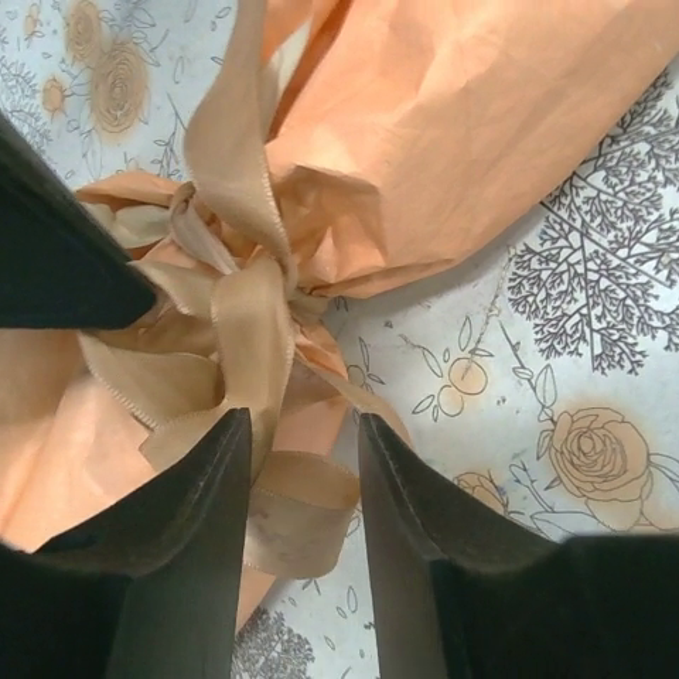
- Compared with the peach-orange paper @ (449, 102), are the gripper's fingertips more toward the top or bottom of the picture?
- bottom
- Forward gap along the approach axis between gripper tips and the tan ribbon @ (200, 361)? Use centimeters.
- 1.9 centimeters
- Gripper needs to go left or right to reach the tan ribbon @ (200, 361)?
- left
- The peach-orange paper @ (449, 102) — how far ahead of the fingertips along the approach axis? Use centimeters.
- 3.8 centimeters
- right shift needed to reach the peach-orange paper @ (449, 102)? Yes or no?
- yes
